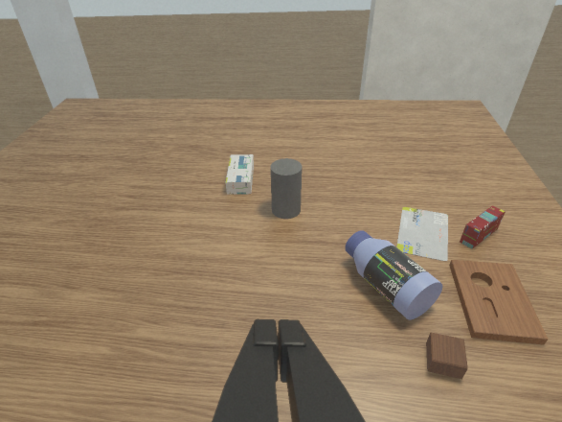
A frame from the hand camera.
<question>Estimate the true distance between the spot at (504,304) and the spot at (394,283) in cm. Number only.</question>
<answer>11.0</answer>
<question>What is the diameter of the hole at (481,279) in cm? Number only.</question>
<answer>2.0</answer>
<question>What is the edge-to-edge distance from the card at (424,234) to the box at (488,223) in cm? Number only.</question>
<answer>1.2</answer>
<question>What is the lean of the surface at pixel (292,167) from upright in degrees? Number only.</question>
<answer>90</answer>
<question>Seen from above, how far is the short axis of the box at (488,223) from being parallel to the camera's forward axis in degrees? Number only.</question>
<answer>39</answer>
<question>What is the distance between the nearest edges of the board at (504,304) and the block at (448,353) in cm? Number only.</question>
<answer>2.0</answer>
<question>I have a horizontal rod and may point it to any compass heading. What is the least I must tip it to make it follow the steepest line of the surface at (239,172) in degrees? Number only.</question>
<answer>0</answer>
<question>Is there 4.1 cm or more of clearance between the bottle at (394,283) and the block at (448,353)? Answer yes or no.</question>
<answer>no</answer>
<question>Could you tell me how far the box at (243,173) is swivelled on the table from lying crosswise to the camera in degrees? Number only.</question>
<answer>90</answer>
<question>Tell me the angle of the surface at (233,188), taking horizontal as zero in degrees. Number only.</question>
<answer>90</answer>
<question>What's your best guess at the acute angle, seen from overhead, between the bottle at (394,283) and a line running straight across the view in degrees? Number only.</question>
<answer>58</answer>
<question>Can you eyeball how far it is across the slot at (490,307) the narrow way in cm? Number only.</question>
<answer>0.9</answer>
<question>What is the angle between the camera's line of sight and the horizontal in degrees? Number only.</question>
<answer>38</answer>
